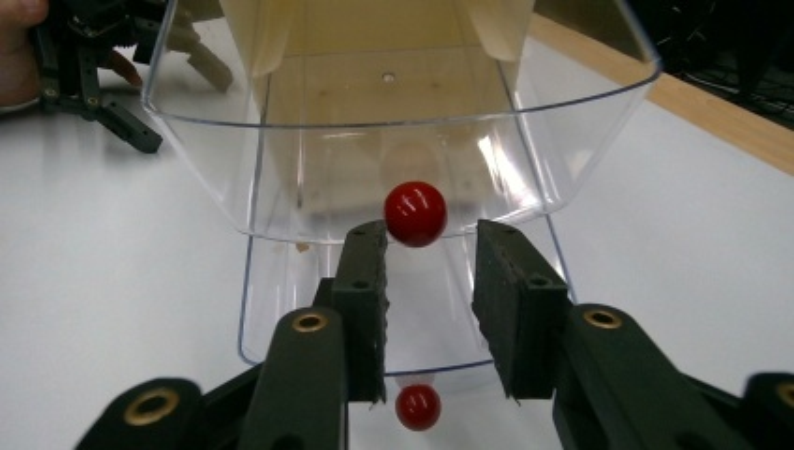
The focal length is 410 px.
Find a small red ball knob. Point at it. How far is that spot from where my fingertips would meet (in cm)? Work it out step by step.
Where the fingertips would meet: pixel (428, 248), depth ≈ 11.2 cm
Small red ball knob: pixel (418, 405), depth ≈ 14.5 cm
Forward = object depth - fingertip depth = 14.5 - 11.2 = 3.3 cm
Right of the fingertips ≈ -0.1 cm
Down from the fingertips ≈ 5.8 cm
Straight-line distance = sqrt(forward^2 + right^2 + down^2) = sqrt(3.3^2 + (-0.1)^2 + 5.8^2) = 6.7 cm
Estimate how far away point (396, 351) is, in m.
0.199
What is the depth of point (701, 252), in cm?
23.7
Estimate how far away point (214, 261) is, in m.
0.239
